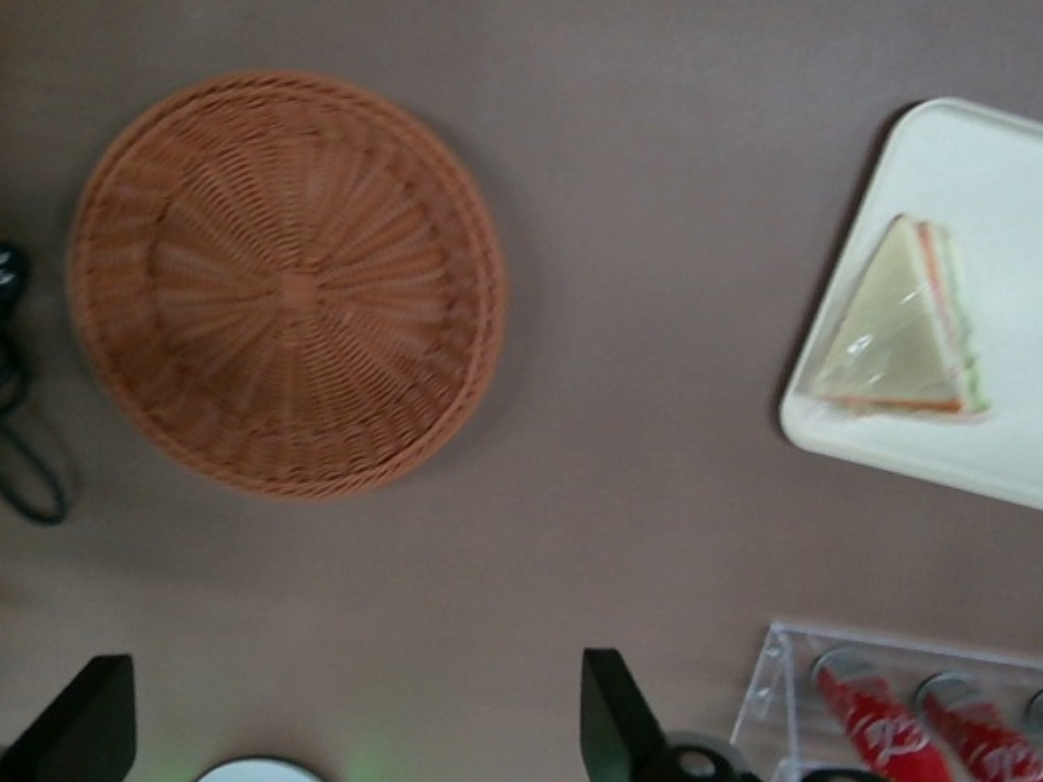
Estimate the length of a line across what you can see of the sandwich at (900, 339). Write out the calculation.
Real size ≈ 14.7 cm
Edges: (897, 410), (906, 216)
Apparent size = √((906 - 897)² + (410 - 216)²) = 194 px
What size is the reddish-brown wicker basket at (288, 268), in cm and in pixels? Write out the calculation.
Real size ≈ 29.5 cm
Edges: (71, 286), (505, 286)
Apparent size = 505 - 71 = 434 px
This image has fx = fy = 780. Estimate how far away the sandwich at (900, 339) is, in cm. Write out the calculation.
Depth = focal length · real size / apparent size = 780 · 14.7 / 194 = 59.1 cm
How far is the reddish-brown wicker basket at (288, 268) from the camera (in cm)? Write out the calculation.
Depth = focal length · real size / apparent size = 780 · 29.5 / 434 = 53.0 cm
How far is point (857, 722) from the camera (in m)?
0.571
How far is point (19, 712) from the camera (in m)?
0.681
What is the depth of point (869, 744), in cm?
55.1
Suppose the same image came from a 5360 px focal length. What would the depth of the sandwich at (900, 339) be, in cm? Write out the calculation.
Depth = focal length · real size / apparent size = 5360 · 14.7 / 194 = 406.1 cm
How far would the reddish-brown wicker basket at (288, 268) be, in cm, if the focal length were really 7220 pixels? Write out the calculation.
Depth = focal length · real size / apparent size = 7220 · 29.5 / 434 = 490.8 cm
